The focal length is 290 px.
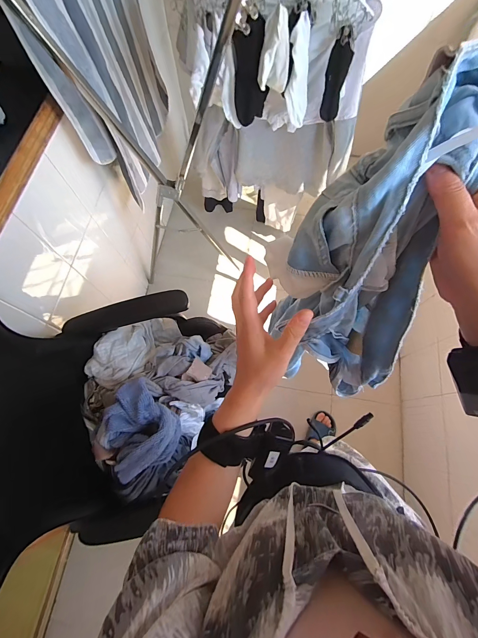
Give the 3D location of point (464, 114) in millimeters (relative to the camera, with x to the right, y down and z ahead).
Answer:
(156, -141, 200)

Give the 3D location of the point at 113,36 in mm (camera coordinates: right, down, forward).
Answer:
(-360, -812, 833)

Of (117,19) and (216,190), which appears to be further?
(216,190)

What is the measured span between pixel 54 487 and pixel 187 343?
0.444 metres

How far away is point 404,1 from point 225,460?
1.753 metres

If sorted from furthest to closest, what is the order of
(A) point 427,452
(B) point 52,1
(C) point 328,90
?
(A) point 427,452 → (C) point 328,90 → (B) point 52,1

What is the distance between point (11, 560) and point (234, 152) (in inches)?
49.67

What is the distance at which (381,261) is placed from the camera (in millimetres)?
272

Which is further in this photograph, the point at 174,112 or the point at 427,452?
the point at 174,112

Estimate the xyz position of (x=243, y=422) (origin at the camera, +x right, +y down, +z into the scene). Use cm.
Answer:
(0.5, 11.3, 31.7)

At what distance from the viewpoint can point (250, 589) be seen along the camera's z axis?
0.243m

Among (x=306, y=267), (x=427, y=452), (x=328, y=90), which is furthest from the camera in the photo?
(x=427, y=452)

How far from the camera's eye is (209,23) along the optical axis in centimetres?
65.6

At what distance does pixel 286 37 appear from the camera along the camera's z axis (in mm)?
635

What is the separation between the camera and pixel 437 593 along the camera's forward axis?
213 mm

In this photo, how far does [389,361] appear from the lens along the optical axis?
14.47 inches

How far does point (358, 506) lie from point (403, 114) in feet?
1.307

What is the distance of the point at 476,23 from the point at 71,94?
1.506 meters

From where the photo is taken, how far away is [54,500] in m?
0.611

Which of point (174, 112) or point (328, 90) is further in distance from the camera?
point (174, 112)

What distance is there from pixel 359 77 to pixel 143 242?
3.370 feet

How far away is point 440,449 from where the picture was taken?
3.192ft

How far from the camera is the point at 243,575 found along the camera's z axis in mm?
259
